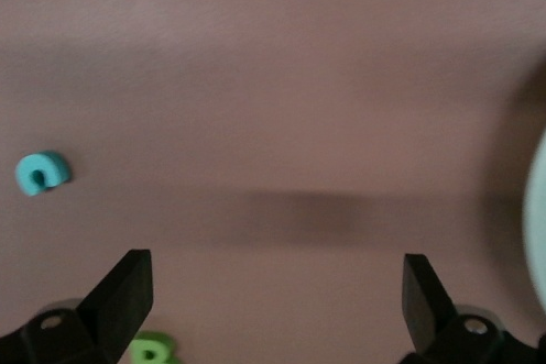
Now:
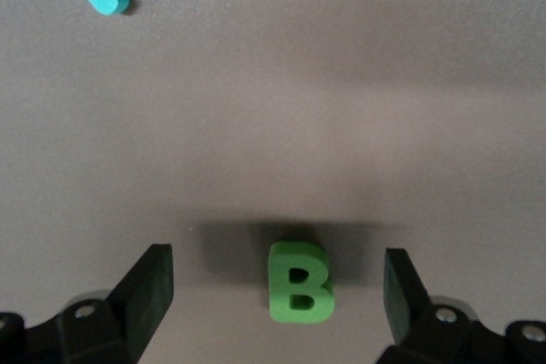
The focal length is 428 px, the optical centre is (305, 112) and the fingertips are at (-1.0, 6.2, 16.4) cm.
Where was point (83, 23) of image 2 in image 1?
[19, 198]
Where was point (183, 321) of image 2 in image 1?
out of view
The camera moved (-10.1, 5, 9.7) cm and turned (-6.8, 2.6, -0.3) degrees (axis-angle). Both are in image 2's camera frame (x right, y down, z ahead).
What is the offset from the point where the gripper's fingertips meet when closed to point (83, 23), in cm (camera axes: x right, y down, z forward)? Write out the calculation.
Same point in image 1: (19, 198)
Lens distortion: small
With the camera's turn undone = (19, 198) rotated by (6.8, -2.6, 0.3) degrees = (-5, 146)
Shift in y = 146 - 23 = 123 px
Pixels from centre = 146 - 112 = 34 px
Depth = (focal length · move down - pixels from centre · move ahead) / shift = (428 · 5 - 34 · 9.7) / 123 = (2140 - 329.8) / 123 = 1810.2 / 123 = 14.7 cm
Right of the camera = (x - centre x) · depth / focal length = (83 - 305) · 14.7 / 428 = -7.6 cm
Down from the camera = (y - centre y) · depth / focal length = (23 - 112) · 14.7 / 428 = -3.1 cm
Offset = (right, down, depth) - fingertips = (-7.6, -3.1, 14.7) - (-1.0, 6.2, 16.4) = (-6.6, -9.3, -1.7) cm
Between the fingers? no
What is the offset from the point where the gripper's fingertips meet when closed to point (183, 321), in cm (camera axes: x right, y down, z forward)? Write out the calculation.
Same point in image 1: out of view, so can't triangulate
Estimated depth ≈ 17.4 cm
Right of the camera = (x - centre x) · depth / focal length = (183 - 305) · 17.4 / 428 = -5.0 cm
Down from the camera = (y - centre y) · depth / focal length = (321 - 112) · 17.4 / 428 = 8.5 cm
Offset = (right, down, depth) - fingertips = (-5.0, 8.5, 17.4) - (-1.0, 6.2, 16.4) = (-4.0, 2.3, 1.0) cm
Between the fingers? no
